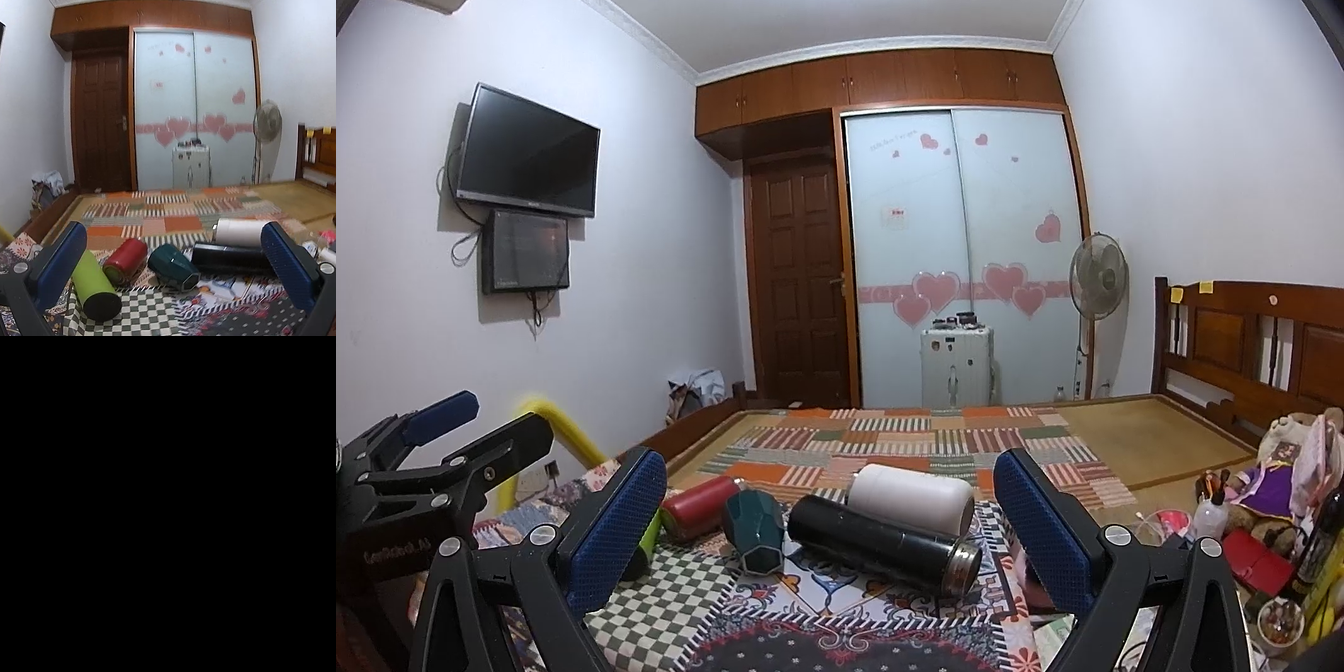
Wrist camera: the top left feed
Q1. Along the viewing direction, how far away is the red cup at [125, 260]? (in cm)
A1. Depth: 37.5 cm.

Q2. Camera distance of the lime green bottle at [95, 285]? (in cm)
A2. Looks like 27.9 cm.

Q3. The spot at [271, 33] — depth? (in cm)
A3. 178.9 cm.

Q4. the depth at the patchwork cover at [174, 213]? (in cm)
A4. About 116.6 cm from the camera.

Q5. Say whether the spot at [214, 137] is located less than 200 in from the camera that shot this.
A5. Yes.

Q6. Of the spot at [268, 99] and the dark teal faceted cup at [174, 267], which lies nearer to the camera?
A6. That's the dark teal faceted cup at [174, 267].

